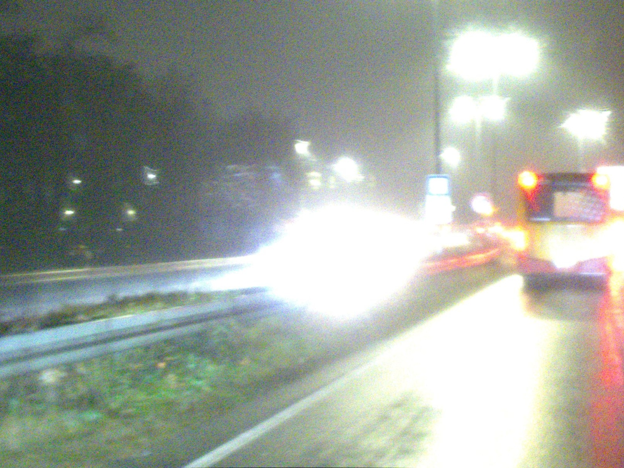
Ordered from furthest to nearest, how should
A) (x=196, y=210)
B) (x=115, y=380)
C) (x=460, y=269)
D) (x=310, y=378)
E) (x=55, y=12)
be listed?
(x=196, y=210) > (x=460, y=269) > (x=310, y=378) > (x=115, y=380) > (x=55, y=12)

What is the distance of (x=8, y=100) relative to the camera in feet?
28.3

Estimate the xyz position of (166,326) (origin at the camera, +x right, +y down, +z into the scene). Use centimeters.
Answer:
(-133, 84, 1220)

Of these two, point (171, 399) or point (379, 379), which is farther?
point (379, 379)

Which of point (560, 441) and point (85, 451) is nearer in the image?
point (85, 451)

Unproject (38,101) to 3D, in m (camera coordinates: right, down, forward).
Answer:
(-1.79, -0.86, 8.71)

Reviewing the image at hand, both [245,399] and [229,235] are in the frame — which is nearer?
[245,399]

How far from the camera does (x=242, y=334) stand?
1447 cm

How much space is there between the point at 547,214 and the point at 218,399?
2470cm

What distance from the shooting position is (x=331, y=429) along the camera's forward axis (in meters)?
10.1

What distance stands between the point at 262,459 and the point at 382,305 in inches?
552

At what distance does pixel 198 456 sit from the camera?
351 inches

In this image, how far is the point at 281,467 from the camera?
845cm

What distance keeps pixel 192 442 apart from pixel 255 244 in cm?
5325

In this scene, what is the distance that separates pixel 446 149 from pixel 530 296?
4884mm

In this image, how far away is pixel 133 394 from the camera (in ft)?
36.7

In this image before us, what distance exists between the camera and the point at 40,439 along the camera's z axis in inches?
352

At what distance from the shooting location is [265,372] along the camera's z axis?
13.7m

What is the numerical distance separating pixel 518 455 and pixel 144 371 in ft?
12.9

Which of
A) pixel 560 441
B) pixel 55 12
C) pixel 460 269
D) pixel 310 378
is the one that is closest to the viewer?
pixel 55 12

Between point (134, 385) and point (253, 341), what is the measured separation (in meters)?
3.99

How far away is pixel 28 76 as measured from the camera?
861 centimetres

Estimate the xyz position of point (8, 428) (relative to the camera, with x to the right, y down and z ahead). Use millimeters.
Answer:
(-2040, 1298, 8948)
